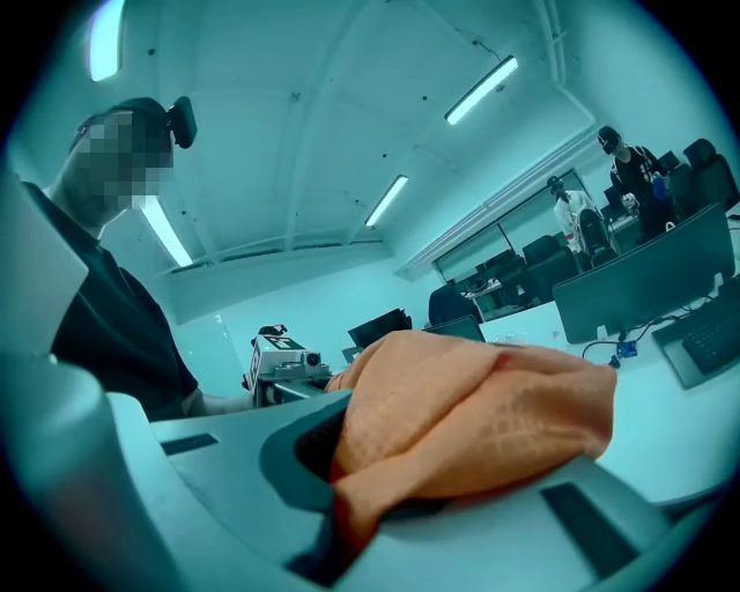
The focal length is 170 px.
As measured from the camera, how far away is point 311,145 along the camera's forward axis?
1660mm

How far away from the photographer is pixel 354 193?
271.4 centimetres

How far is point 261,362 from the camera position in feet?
0.602

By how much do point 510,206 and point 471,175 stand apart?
34.47 inches

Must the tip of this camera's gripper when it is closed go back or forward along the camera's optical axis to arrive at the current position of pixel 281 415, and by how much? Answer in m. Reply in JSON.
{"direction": "back", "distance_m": 0.045}

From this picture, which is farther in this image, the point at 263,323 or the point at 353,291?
the point at 353,291

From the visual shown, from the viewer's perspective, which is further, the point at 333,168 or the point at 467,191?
the point at 467,191

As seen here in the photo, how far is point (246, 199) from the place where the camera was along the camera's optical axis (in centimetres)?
193.5

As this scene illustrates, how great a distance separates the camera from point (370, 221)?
2.872m

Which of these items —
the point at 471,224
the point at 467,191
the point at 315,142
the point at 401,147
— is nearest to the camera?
the point at 315,142

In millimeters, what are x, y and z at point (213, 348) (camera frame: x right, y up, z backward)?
(-2437, -745, -2085)

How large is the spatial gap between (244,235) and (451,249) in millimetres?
4023

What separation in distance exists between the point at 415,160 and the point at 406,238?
1662mm

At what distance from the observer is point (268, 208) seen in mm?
2262

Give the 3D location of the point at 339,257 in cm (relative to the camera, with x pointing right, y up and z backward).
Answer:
(-69.0, 90.5, -358.7)

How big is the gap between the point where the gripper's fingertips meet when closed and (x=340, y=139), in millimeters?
2684

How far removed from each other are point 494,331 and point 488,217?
2640mm

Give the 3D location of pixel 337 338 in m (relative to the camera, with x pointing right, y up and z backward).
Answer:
(-0.608, -0.663, -2.962)

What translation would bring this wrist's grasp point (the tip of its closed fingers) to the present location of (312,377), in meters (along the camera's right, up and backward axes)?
(-0.070, -0.047, -0.103)

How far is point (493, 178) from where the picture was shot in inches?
83.46

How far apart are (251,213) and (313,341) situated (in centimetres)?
226.9

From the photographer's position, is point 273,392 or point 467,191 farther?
point 467,191

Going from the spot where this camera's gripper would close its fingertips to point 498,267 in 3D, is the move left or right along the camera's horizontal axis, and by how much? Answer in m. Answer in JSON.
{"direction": "right", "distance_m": 1.964}

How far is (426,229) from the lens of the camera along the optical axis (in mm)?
3338

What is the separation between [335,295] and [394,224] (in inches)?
83.86

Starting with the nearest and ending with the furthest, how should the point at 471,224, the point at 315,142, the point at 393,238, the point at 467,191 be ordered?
the point at 315,142
the point at 467,191
the point at 471,224
the point at 393,238

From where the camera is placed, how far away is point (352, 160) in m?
2.103
